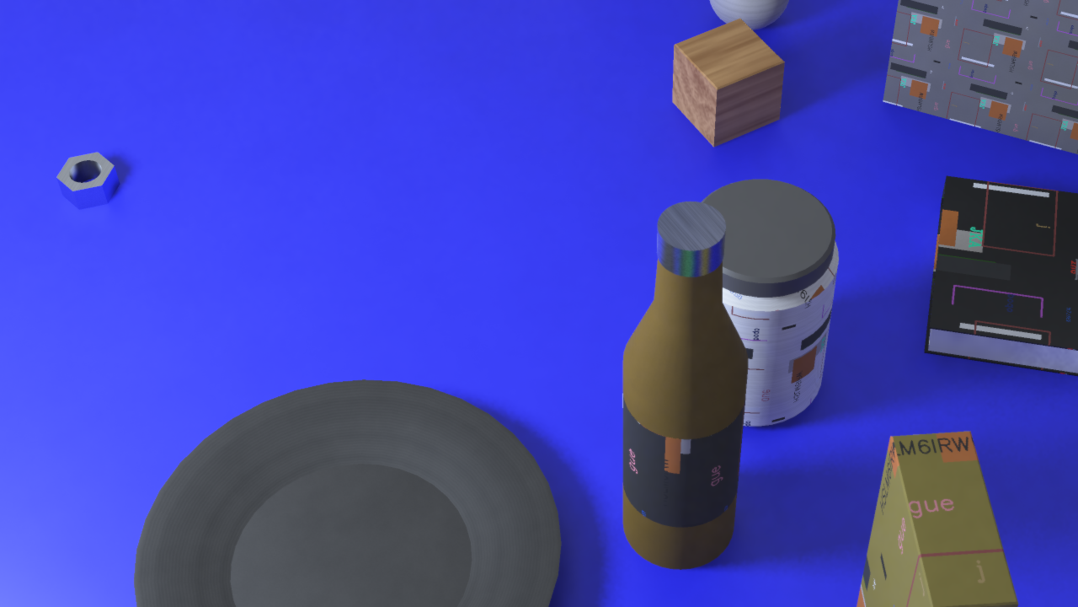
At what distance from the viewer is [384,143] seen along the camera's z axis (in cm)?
112.3

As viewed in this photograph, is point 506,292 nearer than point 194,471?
No

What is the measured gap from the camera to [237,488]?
0.933 m

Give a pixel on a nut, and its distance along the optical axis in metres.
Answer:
(83,173), 1.105 metres

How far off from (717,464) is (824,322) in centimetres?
12.2

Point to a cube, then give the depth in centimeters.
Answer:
(727, 82), 107.4 centimeters

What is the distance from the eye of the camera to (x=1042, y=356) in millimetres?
971

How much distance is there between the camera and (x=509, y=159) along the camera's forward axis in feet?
3.638

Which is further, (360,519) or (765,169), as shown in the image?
(765,169)

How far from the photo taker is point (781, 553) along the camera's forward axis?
0.904m

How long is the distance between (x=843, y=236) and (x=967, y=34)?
0.149 m

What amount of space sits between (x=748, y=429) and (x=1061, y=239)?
0.752 feet

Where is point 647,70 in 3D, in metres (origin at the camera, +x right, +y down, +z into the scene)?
(0.074, -0.159, 1.162)

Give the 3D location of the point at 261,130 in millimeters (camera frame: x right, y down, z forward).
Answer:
(-185, -116, 1136)

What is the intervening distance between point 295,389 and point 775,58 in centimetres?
37.1

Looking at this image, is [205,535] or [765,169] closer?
[205,535]

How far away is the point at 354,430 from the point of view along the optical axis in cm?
95.5

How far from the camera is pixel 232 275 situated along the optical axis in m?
1.050

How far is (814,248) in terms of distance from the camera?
0.879 meters
